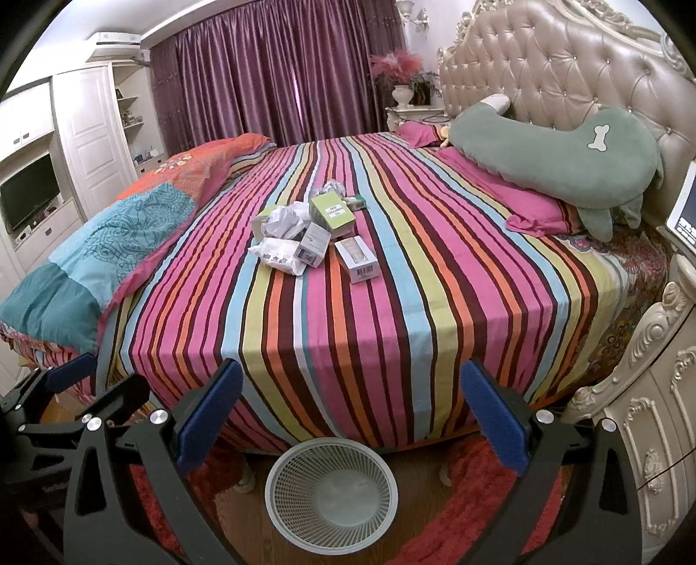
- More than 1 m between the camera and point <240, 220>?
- No
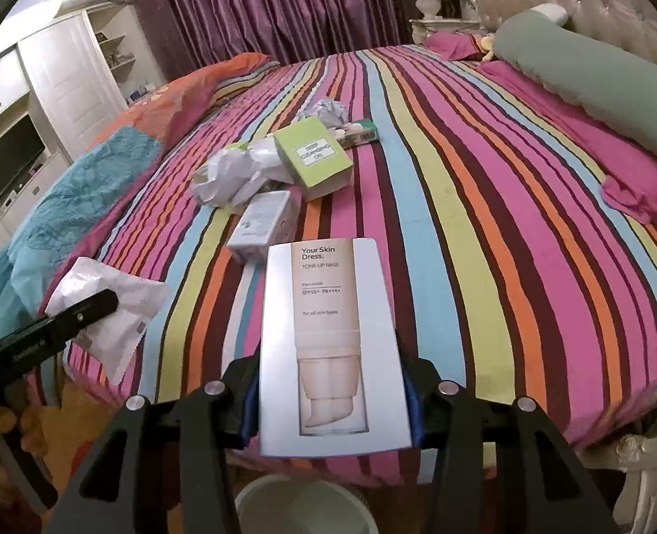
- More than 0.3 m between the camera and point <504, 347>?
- No
